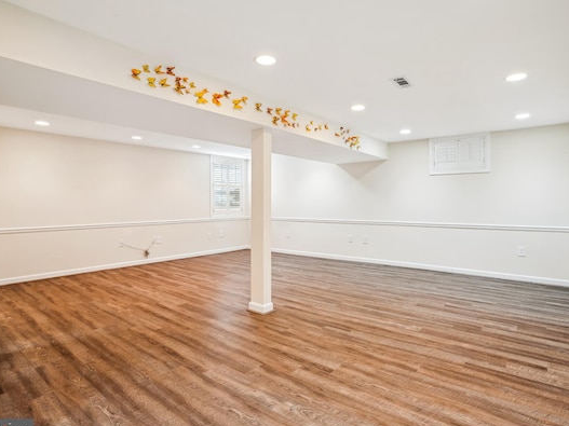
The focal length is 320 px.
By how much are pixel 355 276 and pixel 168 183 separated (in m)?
4.33

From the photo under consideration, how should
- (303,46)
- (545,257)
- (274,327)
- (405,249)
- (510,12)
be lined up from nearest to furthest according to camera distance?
(510,12) < (303,46) < (274,327) < (545,257) < (405,249)

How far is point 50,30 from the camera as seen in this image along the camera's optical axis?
215 centimetres

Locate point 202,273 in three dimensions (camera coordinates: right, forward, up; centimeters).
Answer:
(-141, 574, -105)

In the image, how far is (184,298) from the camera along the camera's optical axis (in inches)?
169

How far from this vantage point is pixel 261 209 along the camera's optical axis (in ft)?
12.2

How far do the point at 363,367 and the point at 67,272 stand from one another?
5.31 m

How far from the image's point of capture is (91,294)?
449 cm

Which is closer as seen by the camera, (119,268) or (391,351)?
(391,351)

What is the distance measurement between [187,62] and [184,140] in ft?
11.0

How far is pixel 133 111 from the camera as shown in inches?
119

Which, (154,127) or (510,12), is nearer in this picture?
(510,12)

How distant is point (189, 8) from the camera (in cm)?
197

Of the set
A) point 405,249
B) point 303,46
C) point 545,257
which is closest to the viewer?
point 303,46

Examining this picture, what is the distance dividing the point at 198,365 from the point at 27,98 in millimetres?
2510

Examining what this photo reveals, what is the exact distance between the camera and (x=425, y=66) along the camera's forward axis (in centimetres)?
265

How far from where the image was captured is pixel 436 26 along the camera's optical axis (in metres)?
2.05

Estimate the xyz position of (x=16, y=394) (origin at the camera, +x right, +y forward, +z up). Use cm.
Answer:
(-173, 222, -118)

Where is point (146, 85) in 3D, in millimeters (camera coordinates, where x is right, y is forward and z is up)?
(-1074, 2611, 999)

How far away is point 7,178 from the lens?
5.13 m

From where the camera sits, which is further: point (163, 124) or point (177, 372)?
point (163, 124)

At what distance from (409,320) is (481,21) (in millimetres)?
2725

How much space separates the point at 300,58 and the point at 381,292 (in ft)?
10.5
